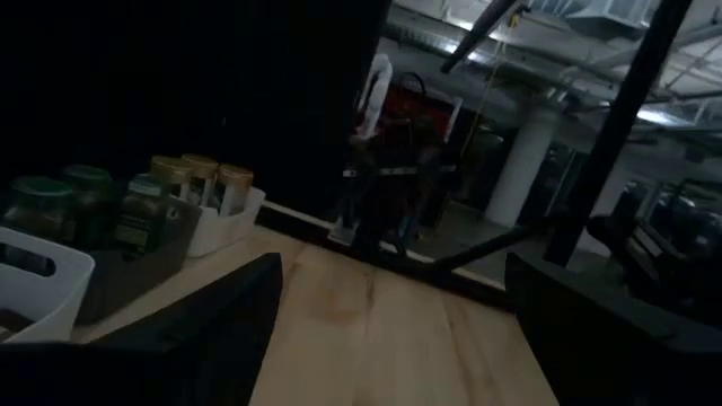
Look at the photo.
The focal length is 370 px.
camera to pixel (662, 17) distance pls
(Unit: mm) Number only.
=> 617
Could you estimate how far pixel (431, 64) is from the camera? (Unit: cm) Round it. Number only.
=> 439
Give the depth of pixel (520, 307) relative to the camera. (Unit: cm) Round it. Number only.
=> 10
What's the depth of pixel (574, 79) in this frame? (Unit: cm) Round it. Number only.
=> 423
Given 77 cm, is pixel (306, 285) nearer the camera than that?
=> yes
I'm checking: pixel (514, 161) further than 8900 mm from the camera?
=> no
